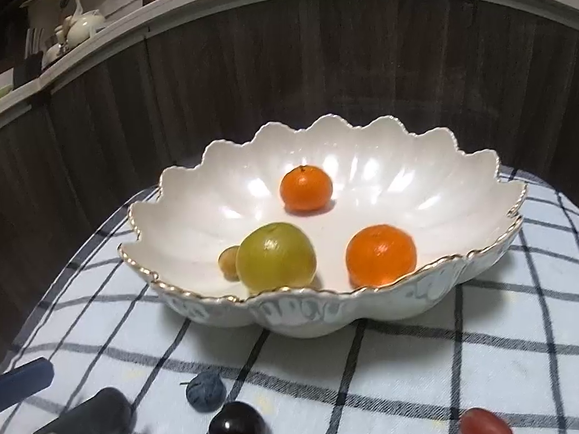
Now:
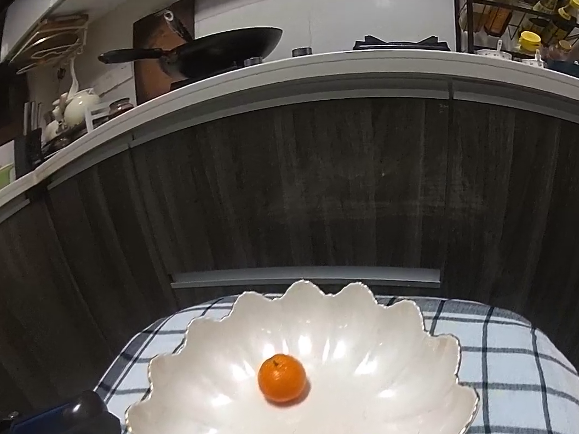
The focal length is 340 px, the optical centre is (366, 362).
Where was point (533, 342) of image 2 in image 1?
[559, 201]
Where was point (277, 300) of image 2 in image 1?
[302, 131]
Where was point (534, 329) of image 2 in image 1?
[558, 192]
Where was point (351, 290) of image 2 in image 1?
[380, 122]
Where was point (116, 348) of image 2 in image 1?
hidden
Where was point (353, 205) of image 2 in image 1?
[372, 85]
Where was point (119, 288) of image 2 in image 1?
[118, 183]
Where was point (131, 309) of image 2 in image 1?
hidden
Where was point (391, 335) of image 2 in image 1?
[422, 159]
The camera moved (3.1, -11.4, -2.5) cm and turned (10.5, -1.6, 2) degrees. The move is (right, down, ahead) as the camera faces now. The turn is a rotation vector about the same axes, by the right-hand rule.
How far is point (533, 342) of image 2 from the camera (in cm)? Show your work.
Same point in image 1: (559, 201)
Lens distortion: too large to triangulate
Estimated depth ~ 36.5 cm
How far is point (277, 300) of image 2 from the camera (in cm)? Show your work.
Same point in image 1: (302, 131)
Lens distortion: too large to triangulate
Estimated depth ~ 35.3 cm
